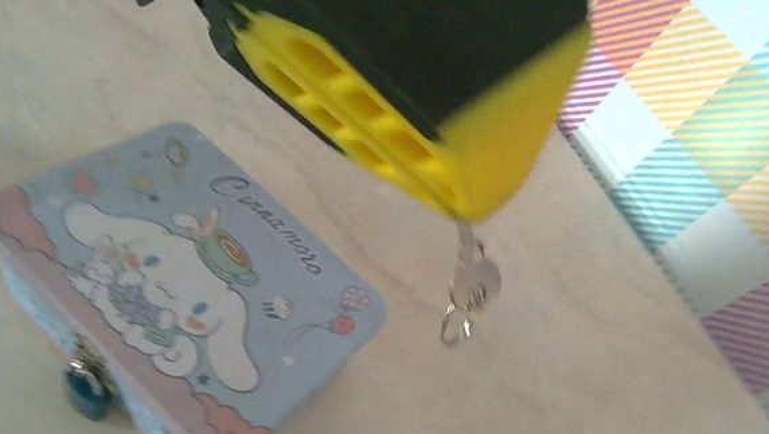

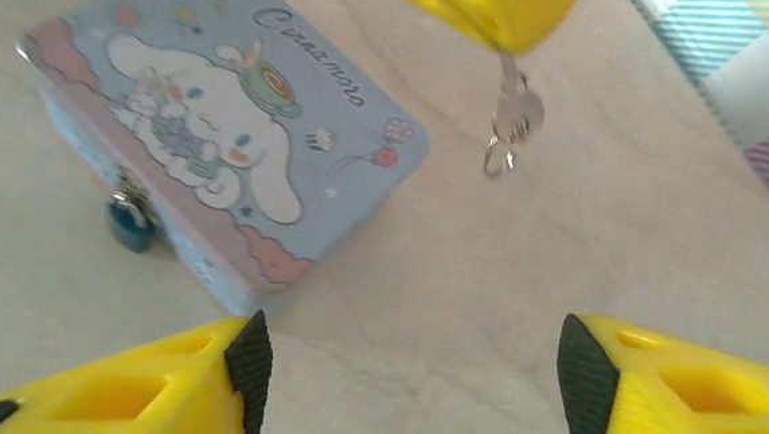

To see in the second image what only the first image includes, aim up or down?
up
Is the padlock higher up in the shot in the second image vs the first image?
yes
